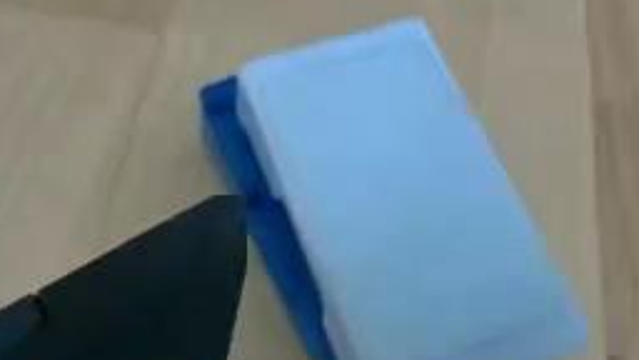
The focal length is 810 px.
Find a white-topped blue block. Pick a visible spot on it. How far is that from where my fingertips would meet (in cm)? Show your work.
Where the fingertips would meet: pixel (469, 235), depth ≈ 11.0 cm
White-topped blue block: pixel (455, 318), depth ≈ 11.6 cm
Forward = object depth − fingertip depth = 11.6 − 11.0 = 0.6 cm
Right of the fingertips ≈ -0.1 cm
Down from the fingertips ≈ 1.3 cm
Distance = √(forward² + right² + down²) = √(0.6² + (-0.1)² + 1.3²) = 1.4 cm
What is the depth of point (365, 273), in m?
0.12
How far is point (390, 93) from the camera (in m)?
0.14
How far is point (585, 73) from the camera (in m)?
0.19
